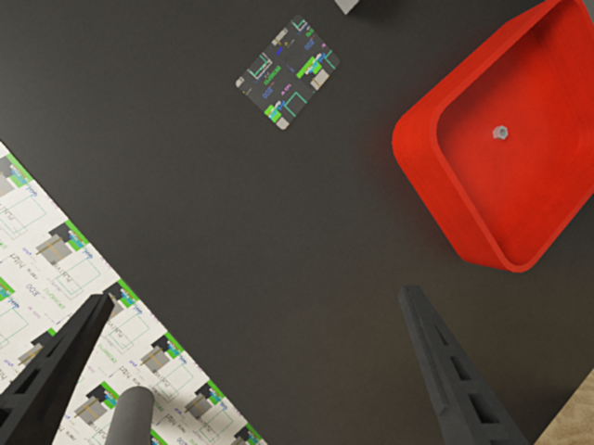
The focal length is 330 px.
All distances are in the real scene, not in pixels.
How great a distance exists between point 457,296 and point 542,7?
0.964 ft

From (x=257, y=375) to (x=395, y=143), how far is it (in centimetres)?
24.9

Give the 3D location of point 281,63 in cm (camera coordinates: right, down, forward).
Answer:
(-1.3, -13.5, 28.3)

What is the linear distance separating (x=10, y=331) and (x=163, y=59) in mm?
844

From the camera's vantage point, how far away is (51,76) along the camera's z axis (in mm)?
229

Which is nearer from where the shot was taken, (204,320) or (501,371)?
(204,320)

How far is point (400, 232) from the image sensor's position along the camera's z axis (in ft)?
1.099

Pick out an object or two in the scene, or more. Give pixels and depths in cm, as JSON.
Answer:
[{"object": "nut", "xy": [499, 133], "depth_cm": 36.0}, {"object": "card", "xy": [289, 72], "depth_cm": 28.5}, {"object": "bin", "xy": [534, 150], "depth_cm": 38.9}]

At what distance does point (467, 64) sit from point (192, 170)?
0.282m

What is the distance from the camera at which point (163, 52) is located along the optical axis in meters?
0.252

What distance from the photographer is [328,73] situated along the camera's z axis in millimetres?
298

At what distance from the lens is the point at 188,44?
0.258 metres

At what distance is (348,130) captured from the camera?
30.9cm

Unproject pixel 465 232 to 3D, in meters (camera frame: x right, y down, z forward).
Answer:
(0.164, 0.009, 0.324)

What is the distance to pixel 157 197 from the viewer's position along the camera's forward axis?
0.841 feet

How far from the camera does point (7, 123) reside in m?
0.222

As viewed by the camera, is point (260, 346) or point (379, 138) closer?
point (260, 346)

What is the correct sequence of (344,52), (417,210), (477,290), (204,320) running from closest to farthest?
(204,320) → (344,52) → (417,210) → (477,290)
